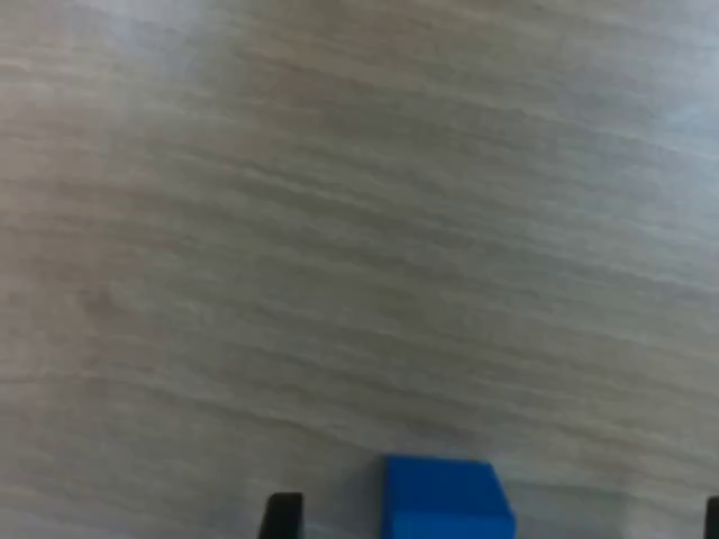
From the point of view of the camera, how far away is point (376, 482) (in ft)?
0.549

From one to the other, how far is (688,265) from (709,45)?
0.163 ft

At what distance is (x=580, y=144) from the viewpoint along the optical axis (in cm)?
15.7

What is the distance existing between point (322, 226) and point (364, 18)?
0.154 feet

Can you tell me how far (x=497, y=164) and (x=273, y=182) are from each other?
0.051 meters

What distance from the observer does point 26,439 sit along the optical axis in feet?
0.541

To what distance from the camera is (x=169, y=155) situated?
0.156 metres

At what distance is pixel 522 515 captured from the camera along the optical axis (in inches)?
6.64

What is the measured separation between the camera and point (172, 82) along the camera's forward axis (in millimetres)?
154

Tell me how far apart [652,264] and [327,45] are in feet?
0.295

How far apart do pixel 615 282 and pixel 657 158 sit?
30 millimetres

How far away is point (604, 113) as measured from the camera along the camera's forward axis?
15.7cm

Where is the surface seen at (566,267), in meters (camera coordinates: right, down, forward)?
(0.049, -0.001, 0.161)

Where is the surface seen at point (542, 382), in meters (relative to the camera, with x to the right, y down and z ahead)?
(0.044, 0.026, 0.164)

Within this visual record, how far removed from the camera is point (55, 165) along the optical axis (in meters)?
0.156

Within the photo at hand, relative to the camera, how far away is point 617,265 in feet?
0.529

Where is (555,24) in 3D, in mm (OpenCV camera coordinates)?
(44, -55, 154)

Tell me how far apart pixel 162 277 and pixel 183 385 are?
0.086 feet
